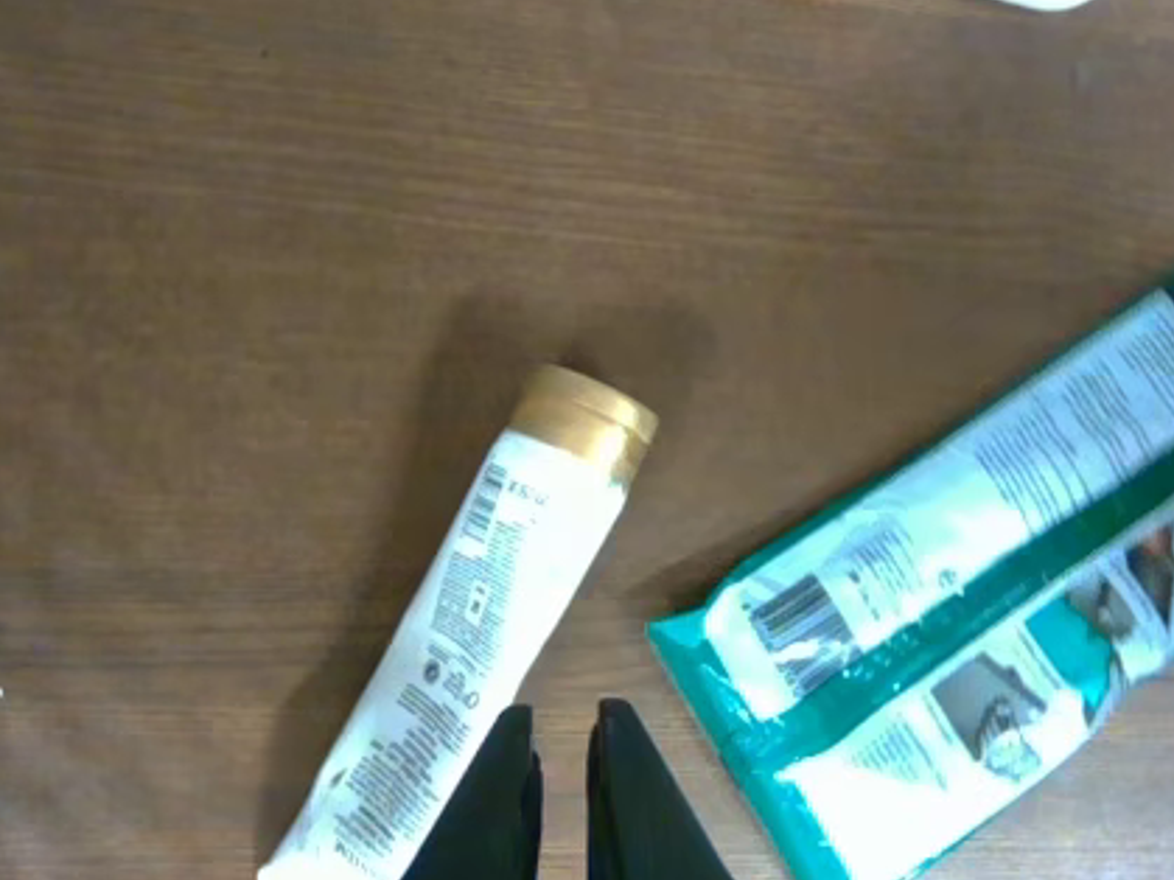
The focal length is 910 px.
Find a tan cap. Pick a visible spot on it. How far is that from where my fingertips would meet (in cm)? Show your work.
Where the fingertips would meet: pixel (563, 755), depth: about 9.5 cm
Tan cap: pixel (581, 416), depth: about 29.5 cm
Forward = object depth - fingertip depth = 29.5 - 9.5 = 20.0 cm
Right of the fingertips: about 0.4 cm
Down from the fingertips: about -3.9 cm
Straight-line distance = sqrt(forward^2 + right^2 + down^2) = sqrt(20.0^2 + 0.4^2 + (-3.9)^2) = 20.4 cm
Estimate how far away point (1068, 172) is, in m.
0.377
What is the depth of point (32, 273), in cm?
31.5
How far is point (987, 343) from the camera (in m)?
0.368
